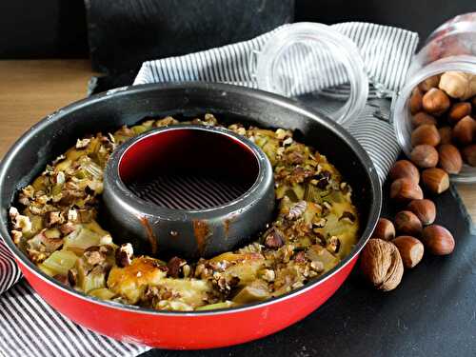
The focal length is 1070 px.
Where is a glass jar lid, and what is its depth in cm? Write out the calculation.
Location: (314, 69)
Edge pixels: (265, 44), (366, 97)
Size in the image = √((366 − 265)² + (97 − 44)²) = 114 px
True size ≈ 9.5 cm
Distance = focal length × true size ÷ size in the image = 1070 × 9.5 ÷ 114 = 89.2 cm
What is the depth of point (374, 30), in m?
0.881
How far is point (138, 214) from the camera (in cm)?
67.2
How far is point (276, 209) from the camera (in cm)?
72.3
